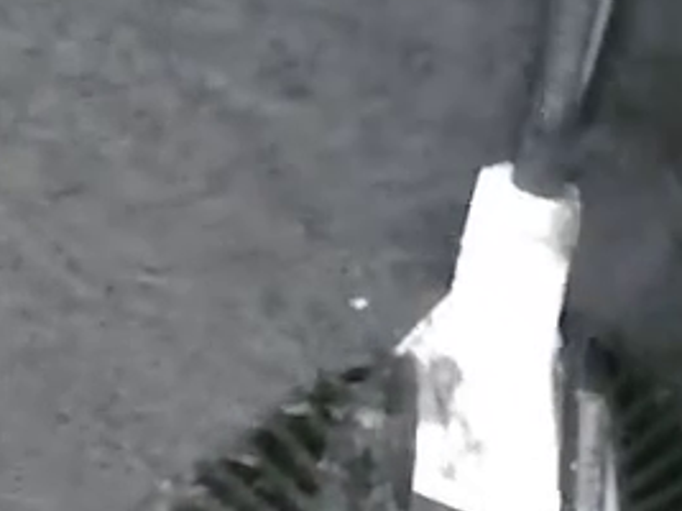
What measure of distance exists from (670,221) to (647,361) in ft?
0.062

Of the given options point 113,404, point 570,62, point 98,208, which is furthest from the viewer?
point 113,404

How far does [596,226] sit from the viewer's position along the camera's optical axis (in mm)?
105

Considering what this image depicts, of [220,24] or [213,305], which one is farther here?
[213,305]

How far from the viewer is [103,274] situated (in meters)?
0.120

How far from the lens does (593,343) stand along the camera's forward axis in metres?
0.115

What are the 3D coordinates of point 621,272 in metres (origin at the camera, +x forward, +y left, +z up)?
(0.109, -0.027, -0.002)

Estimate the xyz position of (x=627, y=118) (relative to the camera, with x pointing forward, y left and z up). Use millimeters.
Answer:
(97, -24, 12)

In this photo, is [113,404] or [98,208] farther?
[113,404]

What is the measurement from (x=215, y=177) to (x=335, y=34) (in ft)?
0.066

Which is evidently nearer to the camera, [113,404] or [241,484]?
[241,484]

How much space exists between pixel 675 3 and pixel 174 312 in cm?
6.0

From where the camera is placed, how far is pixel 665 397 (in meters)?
0.112

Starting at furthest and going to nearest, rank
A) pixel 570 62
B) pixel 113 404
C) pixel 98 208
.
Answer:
pixel 113 404 → pixel 98 208 → pixel 570 62

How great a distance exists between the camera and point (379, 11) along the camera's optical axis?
9.3 cm

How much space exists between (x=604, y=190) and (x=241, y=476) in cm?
4.2

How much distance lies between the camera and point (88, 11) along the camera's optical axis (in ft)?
0.322

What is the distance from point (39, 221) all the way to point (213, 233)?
1.7 centimetres

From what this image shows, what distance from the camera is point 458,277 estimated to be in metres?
0.110

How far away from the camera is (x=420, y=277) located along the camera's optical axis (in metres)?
0.113

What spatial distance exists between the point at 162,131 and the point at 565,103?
0.036 metres

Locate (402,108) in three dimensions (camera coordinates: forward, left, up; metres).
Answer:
(0.100, -0.005, 0.013)

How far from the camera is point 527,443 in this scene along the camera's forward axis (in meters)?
0.117
